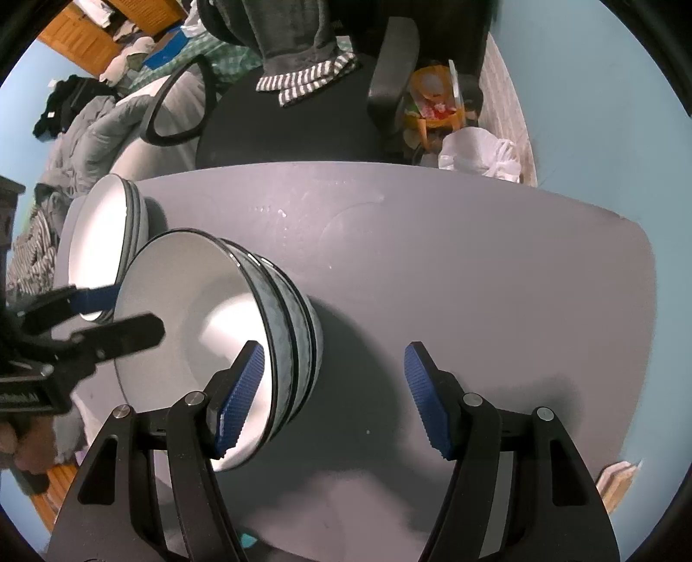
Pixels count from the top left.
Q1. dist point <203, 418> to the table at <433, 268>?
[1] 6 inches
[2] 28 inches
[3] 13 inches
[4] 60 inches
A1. 1

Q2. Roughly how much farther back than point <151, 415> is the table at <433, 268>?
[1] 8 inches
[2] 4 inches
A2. 2

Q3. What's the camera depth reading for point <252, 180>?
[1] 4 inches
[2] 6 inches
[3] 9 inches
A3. 3

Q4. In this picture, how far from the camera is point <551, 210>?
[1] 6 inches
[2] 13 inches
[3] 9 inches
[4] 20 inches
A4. 1

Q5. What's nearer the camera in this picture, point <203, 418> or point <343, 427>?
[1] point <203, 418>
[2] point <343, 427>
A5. 1

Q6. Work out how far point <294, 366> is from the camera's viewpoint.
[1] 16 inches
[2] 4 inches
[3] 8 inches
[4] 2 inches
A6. 2

